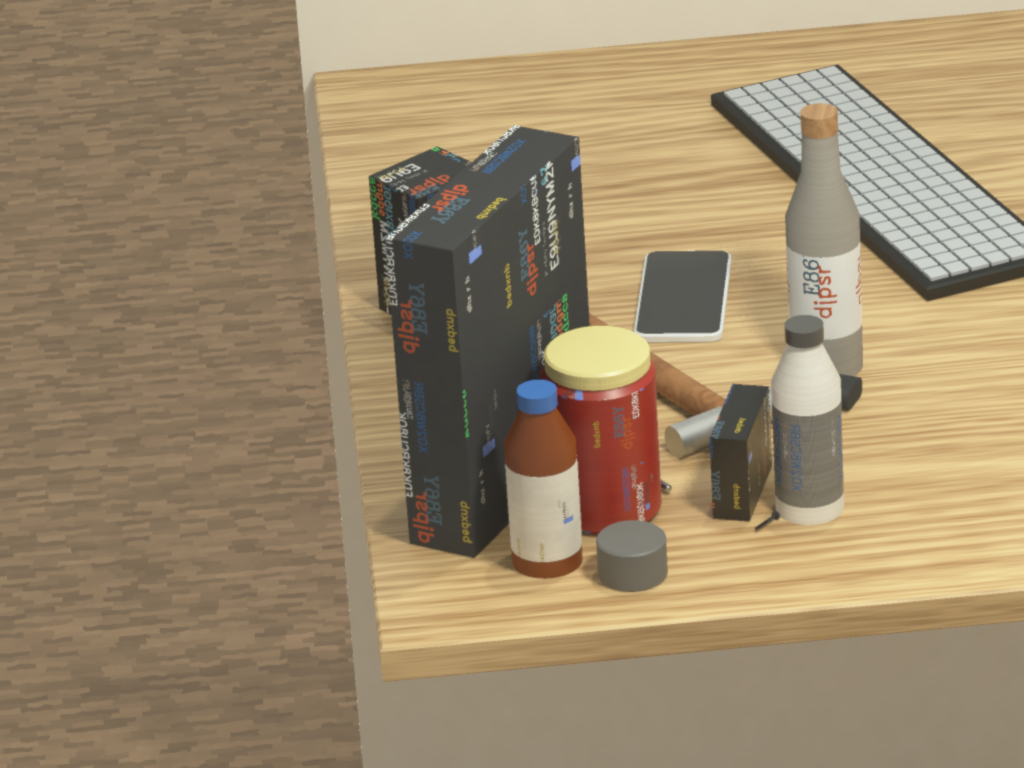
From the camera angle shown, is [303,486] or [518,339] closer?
[518,339]

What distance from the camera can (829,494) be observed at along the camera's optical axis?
3.688 metres

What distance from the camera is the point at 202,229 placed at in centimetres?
615.8

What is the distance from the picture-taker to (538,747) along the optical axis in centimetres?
485.4

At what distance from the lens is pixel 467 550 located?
12.073ft

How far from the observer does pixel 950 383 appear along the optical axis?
3879mm

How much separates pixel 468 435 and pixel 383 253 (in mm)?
416

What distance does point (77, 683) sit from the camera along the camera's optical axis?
521.3 centimetres

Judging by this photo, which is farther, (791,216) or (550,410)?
(791,216)

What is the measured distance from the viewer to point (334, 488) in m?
5.553

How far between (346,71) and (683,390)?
2.456 ft

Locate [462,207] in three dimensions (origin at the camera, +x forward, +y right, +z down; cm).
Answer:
(361.2, -3.7, -13.4)

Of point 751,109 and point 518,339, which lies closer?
point 518,339

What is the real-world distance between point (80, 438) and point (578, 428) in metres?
2.118

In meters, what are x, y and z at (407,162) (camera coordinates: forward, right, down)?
(4.004, -0.088, -0.186)

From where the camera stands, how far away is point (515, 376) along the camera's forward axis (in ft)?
12.091

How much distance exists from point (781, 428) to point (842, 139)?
63.8 centimetres
